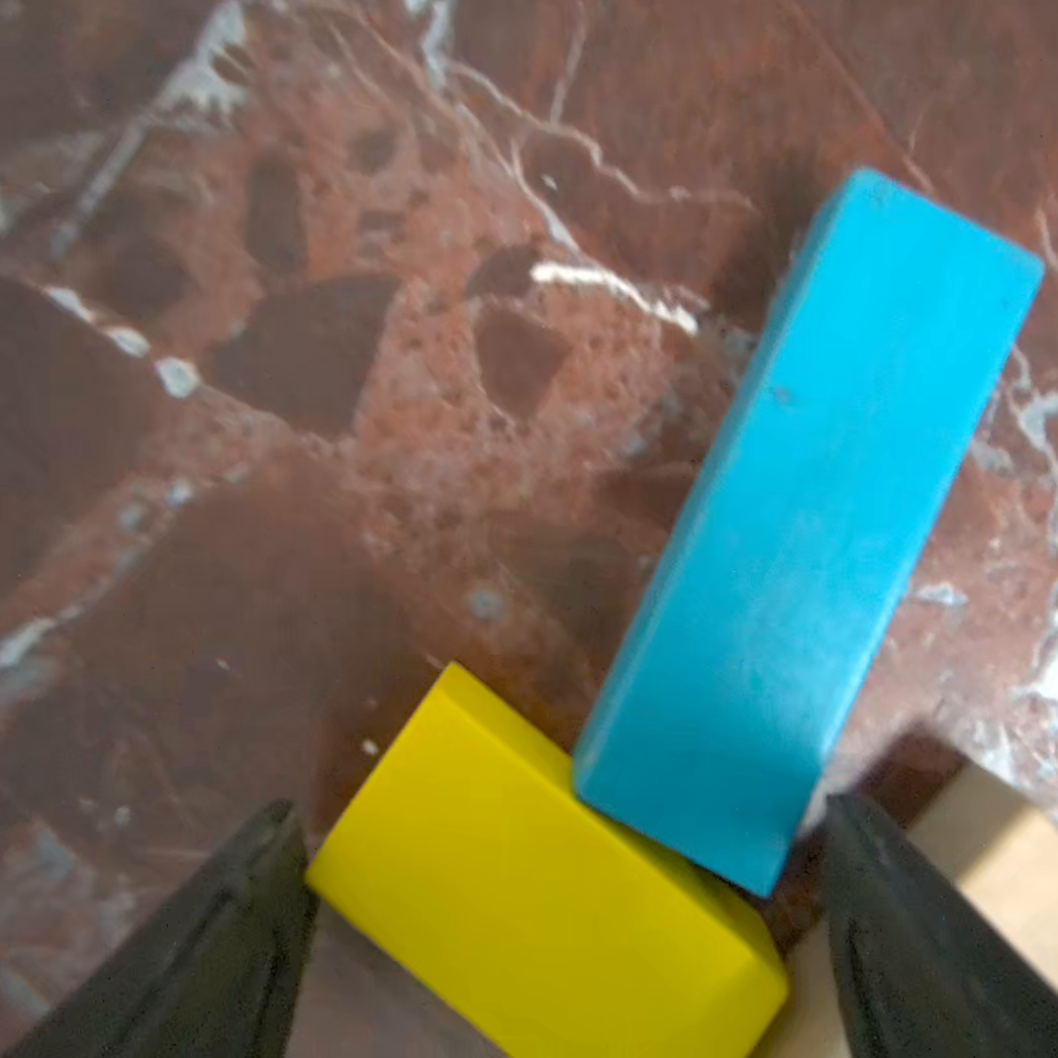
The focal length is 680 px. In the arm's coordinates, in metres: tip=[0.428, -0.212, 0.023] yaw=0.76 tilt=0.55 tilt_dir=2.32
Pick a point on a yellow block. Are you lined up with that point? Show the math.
Yellow block: at (563, 929)
Spot straight below the gripper: (561, 833)
Error right in the picture ≈ 0.001 m
Error up in the picture ≈ -0.009 m
Picture right, in the arm's axes = (cos(yaw), sin(yaw)) = (cos(0.76), sin(0.76)) = (0.725, 0.689)
Picture up, in the arm's axes = (-sin(yaw), cos(yaw)) = (-0.689, 0.725)
Move = error right · picture right + error up · picture up = 0.001 · (0.725, 0.689) + (-0.009) · (-0.689, 0.725) = (0.007, -0.006) m
New position = tip + move = (0.428, -0.212) + (0.007, -0.006) = (0.435, -0.218) m
Length of the move = √(0.007² + (-0.006)²) = 0.009 m
Lined up (within 0.02 m)? 0.009 < 0.02, so yes
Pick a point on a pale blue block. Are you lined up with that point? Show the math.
Pale blue block: at (732, 689)
Spot straight below the gripper: (561, 833)
Error right in the picture ≈ 0.024 m
Error up in the picture ≈ 0.019 m
Picture right, in the arm's axes = (cos(yaw), sin(yaw)) = (cos(0.76), sin(0.76)) = (0.725, 0.689)
Picture up, in the arm's axes = (-sin(yaw), cos(yaw)) = (-0.689, 0.725)
Move = error right · picture right + error up · picture up = 0.024 · (0.725, 0.689) + 0.019 · (-0.689, 0.725) = (0.004, 0.030) m
New position = tip + move = (0.428, -0.212) + (0.004, 0.030) = (0.432, -0.182) m
Length of the move = √(0.004² + 0.030²) = 0.030 m
Lined up (within 0.02 m)? 0.030 ≥ 0.02, so no
